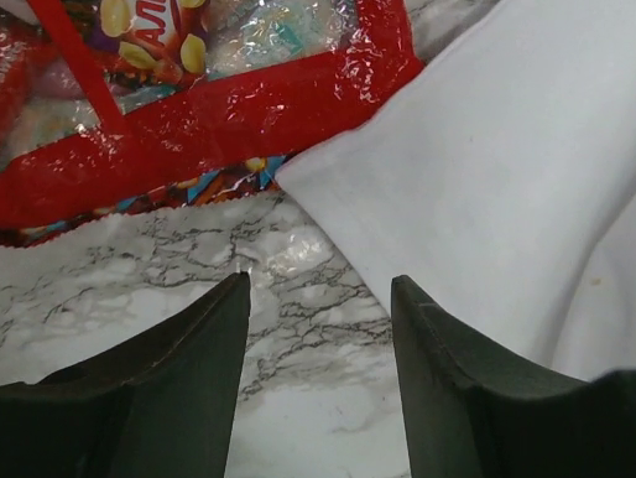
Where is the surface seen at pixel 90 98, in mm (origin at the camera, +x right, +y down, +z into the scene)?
(-72, -44, 154)

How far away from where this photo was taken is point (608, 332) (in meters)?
0.235

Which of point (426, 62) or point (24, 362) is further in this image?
point (24, 362)

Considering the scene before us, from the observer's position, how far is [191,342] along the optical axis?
0.094 meters

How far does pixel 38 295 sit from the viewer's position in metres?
0.218

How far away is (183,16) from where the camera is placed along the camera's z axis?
0.151m

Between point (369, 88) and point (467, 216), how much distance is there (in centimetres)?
7.6

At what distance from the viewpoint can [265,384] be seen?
0.796 ft

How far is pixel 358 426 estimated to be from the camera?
0.840 ft

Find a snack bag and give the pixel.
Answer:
(188, 57)

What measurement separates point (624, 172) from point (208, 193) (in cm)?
17.4

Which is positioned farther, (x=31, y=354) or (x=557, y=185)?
(x=31, y=354)

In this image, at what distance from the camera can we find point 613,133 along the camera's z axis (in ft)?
0.621

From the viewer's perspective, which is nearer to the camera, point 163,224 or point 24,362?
point 163,224

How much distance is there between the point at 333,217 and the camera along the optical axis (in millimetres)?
197

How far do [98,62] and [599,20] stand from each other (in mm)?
177

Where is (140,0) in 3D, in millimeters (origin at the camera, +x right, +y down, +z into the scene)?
(-53, -71, 144)

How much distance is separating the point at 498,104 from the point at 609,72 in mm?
46
